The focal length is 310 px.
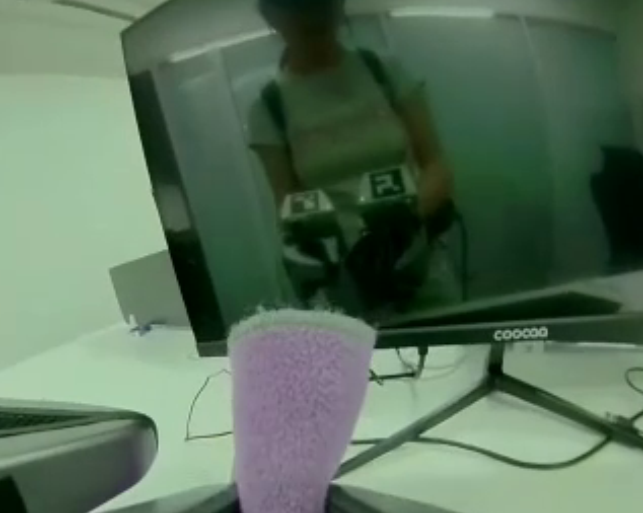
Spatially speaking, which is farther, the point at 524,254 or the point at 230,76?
the point at 230,76

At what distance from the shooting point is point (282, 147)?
24.7 cm

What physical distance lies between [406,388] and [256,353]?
0.316 meters

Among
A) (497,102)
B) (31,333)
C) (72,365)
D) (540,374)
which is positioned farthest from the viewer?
(31,333)

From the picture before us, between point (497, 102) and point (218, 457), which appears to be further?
point (218, 457)

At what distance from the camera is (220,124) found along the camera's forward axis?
0.257 meters

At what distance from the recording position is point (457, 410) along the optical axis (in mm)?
269

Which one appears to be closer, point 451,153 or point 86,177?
point 451,153

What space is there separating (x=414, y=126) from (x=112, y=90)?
2.861 metres

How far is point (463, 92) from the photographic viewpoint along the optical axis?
210mm

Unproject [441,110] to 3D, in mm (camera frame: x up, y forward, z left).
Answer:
(106, 216, -85)

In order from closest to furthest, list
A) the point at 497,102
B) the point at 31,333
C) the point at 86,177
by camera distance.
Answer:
the point at 497,102, the point at 31,333, the point at 86,177

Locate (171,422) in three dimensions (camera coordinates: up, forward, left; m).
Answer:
(-0.218, 0.339, 0.202)

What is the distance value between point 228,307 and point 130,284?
3.023ft

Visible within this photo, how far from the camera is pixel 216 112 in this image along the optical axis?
255mm

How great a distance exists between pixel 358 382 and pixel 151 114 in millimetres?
307

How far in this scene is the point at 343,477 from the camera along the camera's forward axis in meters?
0.217

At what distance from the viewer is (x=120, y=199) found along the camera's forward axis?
80.69 inches

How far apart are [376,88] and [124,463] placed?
0.877ft

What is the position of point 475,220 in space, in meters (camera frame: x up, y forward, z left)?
(0.030, 0.221, -0.112)

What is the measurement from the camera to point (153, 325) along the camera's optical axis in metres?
0.953

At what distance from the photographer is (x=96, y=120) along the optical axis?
6.472 feet

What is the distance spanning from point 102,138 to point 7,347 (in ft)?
5.330
